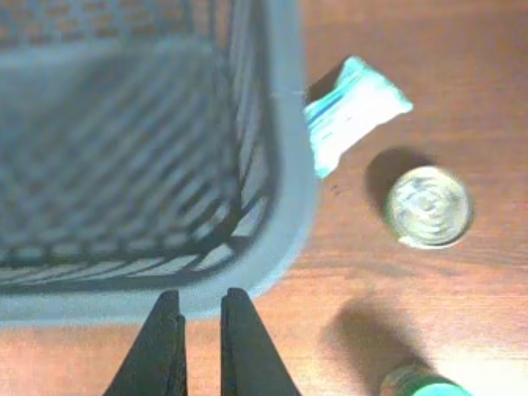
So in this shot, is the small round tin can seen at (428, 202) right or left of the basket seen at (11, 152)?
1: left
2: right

2

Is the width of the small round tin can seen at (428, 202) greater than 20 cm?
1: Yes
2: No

2

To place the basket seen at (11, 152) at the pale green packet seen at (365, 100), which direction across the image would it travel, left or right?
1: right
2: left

1

